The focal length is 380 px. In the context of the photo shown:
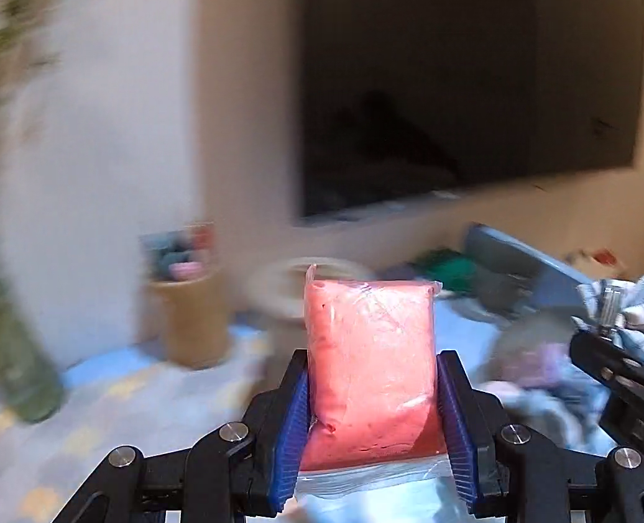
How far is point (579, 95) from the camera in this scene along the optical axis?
1.762ft

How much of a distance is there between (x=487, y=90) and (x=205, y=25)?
363mm

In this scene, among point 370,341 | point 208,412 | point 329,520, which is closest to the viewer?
point 370,341

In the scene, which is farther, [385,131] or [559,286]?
[559,286]

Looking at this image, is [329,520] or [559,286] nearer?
[329,520]

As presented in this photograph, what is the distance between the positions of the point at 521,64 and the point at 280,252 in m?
0.45

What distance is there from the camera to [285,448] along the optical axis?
74mm

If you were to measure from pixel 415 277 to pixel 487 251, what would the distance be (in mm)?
127

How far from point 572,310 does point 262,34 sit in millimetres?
501

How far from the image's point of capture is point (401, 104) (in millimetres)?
395

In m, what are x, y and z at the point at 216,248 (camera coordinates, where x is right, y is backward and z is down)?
(-0.136, -0.478, -0.016)

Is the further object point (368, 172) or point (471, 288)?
point (471, 288)

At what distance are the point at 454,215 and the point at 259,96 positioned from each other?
1.340ft

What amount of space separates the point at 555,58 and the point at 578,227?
2.156ft

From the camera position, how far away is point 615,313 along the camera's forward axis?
135mm

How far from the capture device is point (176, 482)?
0.212 feet

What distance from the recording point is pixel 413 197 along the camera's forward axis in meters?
0.45

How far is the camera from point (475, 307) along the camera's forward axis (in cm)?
53.3

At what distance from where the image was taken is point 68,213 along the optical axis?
366 millimetres

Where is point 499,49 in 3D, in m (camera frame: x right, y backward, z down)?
(0.231, -0.419, -0.292)

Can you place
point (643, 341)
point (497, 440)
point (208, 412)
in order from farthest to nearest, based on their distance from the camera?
point (208, 412) → point (643, 341) → point (497, 440)

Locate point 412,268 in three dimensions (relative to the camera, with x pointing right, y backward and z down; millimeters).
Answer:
(153, -636, 12)

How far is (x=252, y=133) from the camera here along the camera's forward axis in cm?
43.5
